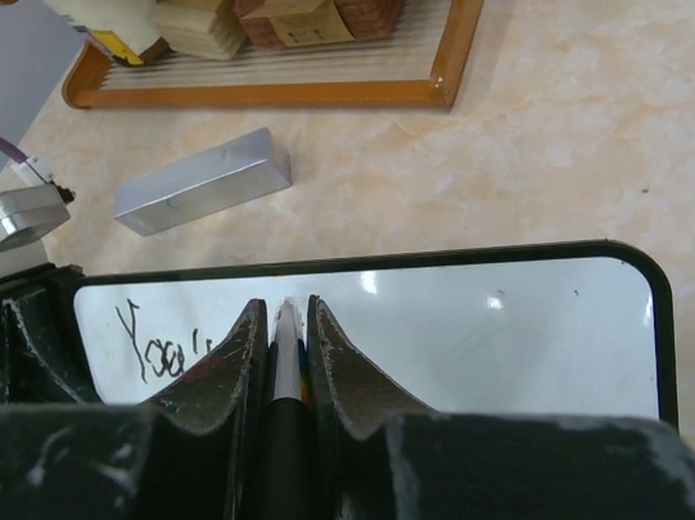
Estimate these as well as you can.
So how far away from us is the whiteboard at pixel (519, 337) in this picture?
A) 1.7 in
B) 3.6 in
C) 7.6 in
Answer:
C
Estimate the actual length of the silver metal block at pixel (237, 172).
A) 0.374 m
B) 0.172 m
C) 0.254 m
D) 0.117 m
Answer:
B
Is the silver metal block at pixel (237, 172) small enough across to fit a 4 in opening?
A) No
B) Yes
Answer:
B
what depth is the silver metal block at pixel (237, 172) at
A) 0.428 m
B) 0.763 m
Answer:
A
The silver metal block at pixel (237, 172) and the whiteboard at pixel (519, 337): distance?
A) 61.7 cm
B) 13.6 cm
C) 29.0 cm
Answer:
C
